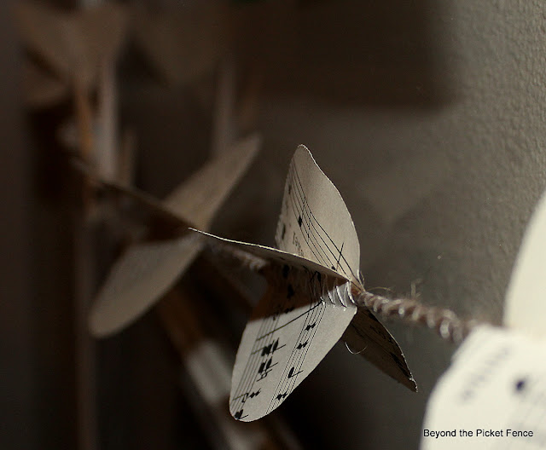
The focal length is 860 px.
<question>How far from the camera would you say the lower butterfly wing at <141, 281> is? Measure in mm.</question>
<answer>232</answer>
